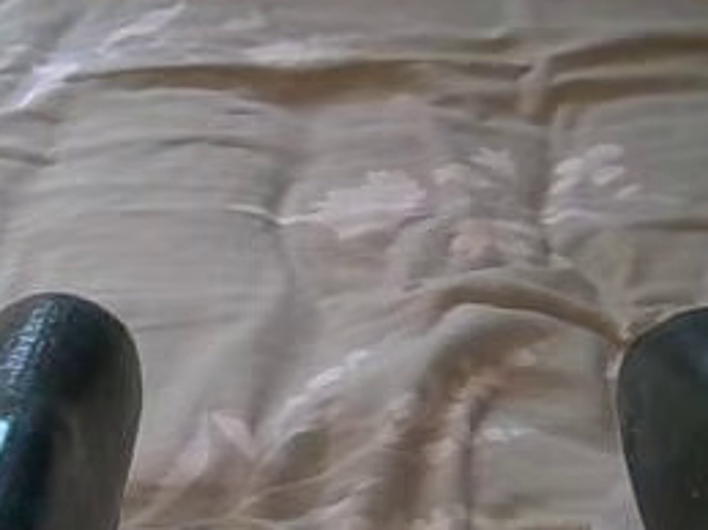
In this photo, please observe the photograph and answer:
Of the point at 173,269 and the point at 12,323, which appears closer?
the point at 12,323

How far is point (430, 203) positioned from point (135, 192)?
0.525 feet

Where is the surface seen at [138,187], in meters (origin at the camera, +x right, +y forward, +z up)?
(-0.119, 0.603, 0.043)

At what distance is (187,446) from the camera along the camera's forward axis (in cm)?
44.9

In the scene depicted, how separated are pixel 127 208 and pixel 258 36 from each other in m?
0.20

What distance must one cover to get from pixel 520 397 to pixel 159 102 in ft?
1.01

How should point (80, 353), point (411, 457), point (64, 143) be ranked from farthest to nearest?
point (64, 143) > point (411, 457) > point (80, 353)

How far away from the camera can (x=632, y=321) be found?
534 millimetres

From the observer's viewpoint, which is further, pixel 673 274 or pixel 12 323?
pixel 673 274

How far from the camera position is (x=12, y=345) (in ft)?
0.29

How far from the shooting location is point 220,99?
0.67m

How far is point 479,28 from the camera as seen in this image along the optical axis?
73.8 centimetres

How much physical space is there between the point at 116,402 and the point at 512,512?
0.36 meters

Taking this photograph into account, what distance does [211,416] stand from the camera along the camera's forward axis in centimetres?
46.3

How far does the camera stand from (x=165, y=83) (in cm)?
68.5

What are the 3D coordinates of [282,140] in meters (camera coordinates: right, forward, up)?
(-0.043, 0.644, 0.072)

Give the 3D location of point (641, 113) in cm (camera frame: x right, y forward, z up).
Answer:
(17.0, 67.2, 9.0)

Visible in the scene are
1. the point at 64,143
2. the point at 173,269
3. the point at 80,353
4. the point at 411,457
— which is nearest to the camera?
the point at 80,353

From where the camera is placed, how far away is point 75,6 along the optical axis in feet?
2.47

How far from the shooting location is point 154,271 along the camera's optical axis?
0.55 m

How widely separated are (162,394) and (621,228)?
0.27 m

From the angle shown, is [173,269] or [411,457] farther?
[173,269]

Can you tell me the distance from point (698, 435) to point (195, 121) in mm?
586
